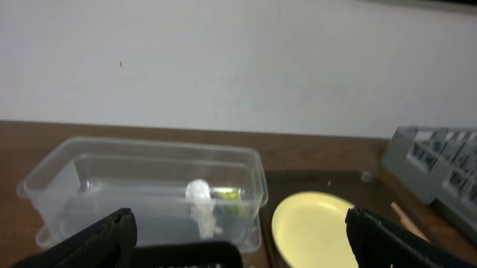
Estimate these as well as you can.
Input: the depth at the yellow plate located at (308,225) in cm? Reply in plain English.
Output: The yellow plate sits about 41.4cm away.
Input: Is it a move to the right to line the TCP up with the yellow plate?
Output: Yes.
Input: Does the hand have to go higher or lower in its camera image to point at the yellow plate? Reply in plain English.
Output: Down, in the image.
